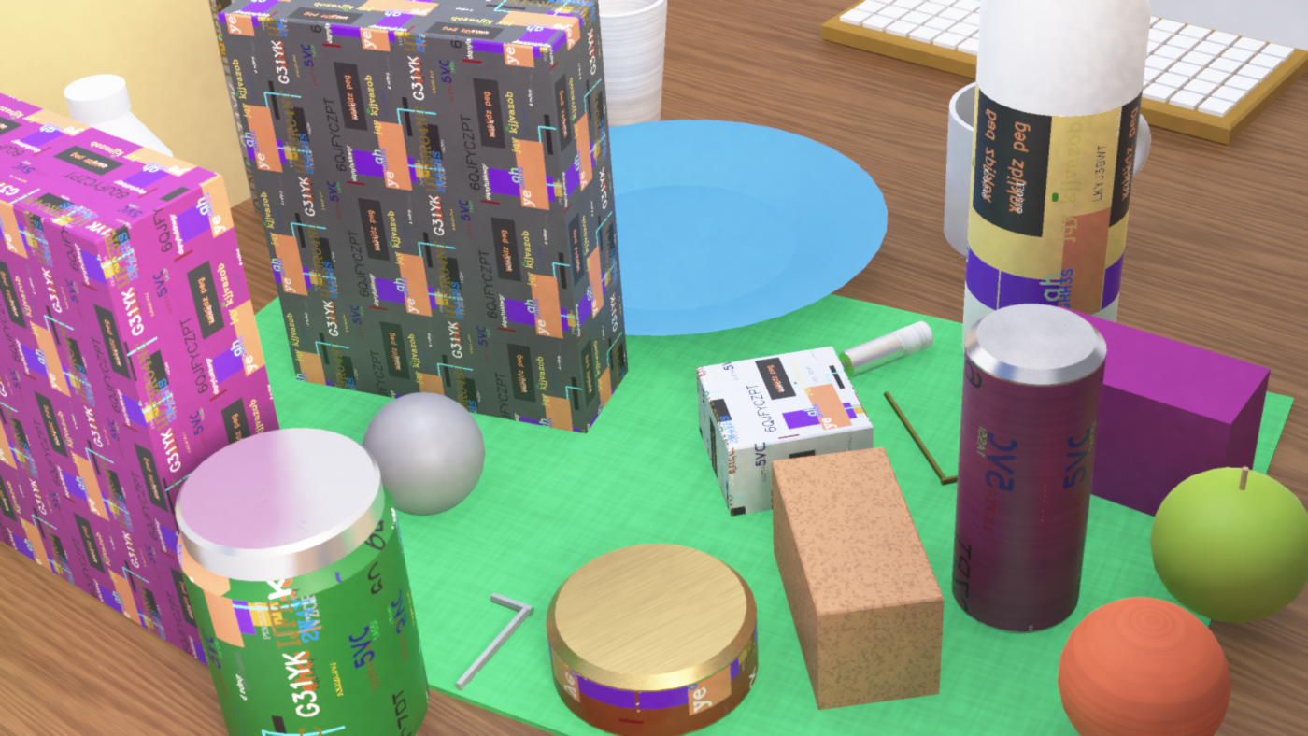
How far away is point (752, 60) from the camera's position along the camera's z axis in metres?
1.193

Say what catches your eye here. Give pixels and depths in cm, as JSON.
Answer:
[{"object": "ball", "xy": [426, 452], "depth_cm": 76.1}, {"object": "hex key", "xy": [500, 638], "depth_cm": 72.0}]

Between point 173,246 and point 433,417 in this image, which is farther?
point 433,417

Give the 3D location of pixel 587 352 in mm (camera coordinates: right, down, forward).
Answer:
(-32, -7, 824)

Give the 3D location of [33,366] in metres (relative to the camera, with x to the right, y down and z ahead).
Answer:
(-0.248, -0.001, 0.682)

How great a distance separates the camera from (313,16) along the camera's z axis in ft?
2.518

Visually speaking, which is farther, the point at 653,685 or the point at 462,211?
the point at 462,211

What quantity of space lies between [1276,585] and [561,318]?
335 mm

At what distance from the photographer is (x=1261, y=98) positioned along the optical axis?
3.521 feet

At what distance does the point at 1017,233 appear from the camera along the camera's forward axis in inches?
31.75

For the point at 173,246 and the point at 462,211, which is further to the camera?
the point at 462,211

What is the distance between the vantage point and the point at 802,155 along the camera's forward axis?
102.9 centimetres

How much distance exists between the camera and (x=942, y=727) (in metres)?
0.670

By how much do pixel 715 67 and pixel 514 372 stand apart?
0.425 m

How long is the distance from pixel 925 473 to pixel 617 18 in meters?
0.385

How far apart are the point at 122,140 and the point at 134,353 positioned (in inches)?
3.60

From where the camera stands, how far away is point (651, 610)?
68.4 centimetres

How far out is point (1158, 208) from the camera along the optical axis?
99.4 centimetres
